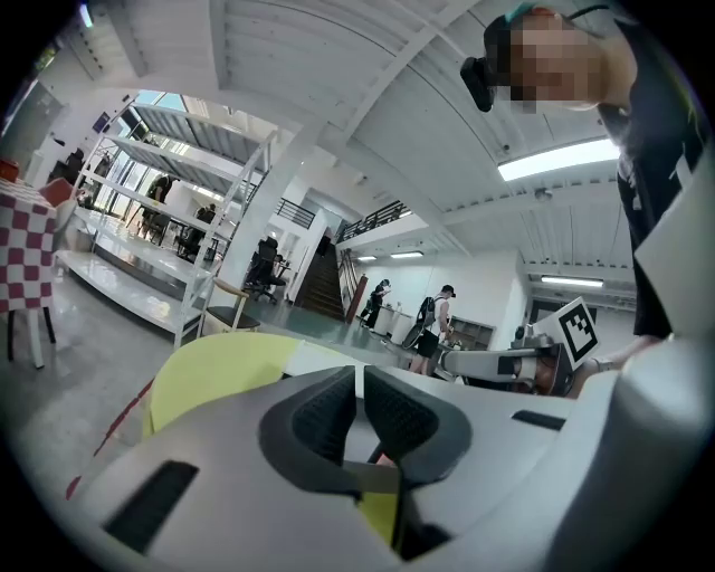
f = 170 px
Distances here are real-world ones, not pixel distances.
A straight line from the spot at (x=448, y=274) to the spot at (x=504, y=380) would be 4.01 meters long.
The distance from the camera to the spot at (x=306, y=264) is 3.63 meters.
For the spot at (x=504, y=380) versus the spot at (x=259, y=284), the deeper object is the spot at (x=259, y=284).
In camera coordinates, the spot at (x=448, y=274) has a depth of 3.62 meters.
